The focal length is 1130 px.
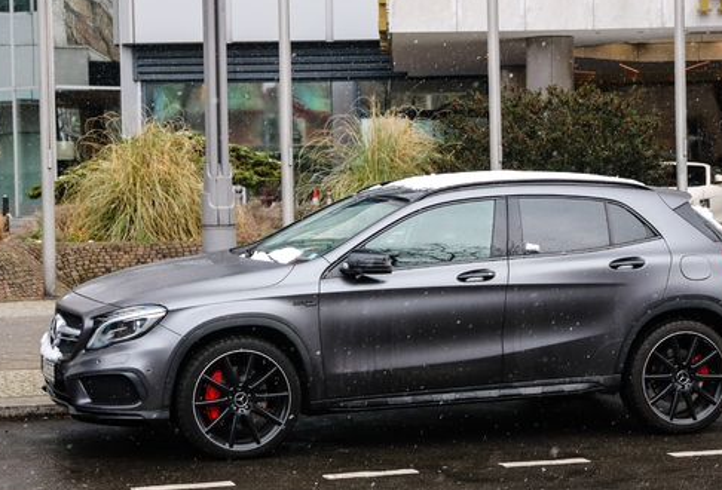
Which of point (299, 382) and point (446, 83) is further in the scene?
point (446, 83)

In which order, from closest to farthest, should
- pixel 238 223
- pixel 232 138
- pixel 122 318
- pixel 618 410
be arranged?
pixel 122 318, pixel 618 410, pixel 238 223, pixel 232 138

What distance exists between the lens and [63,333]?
6613 millimetres

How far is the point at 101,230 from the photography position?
15236 millimetres

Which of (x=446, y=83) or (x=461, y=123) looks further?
(x=446, y=83)

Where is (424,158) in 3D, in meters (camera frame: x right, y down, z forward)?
(0.97, -1.34, 17.41)

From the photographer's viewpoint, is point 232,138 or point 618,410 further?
point 232,138

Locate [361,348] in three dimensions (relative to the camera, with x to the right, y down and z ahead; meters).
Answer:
(0.00, 0.59, 6.53)

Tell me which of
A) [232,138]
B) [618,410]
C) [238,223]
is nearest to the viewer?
[618,410]

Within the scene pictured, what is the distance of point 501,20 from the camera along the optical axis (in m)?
20.4

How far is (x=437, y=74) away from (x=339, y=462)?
2134 cm

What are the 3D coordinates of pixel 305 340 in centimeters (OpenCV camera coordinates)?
(-32, 54, 643)

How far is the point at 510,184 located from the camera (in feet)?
23.2

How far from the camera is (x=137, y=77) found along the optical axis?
27.2 meters

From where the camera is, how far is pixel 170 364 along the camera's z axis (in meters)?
6.23

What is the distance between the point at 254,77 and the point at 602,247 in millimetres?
20924

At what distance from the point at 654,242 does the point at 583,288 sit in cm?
62

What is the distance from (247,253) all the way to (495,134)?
823 centimetres

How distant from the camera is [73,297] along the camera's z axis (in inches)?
266

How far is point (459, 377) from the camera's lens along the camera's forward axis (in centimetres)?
669

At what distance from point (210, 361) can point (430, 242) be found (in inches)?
59.1

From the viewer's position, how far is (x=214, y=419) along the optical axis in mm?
6407

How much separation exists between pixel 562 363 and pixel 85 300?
2865 millimetres
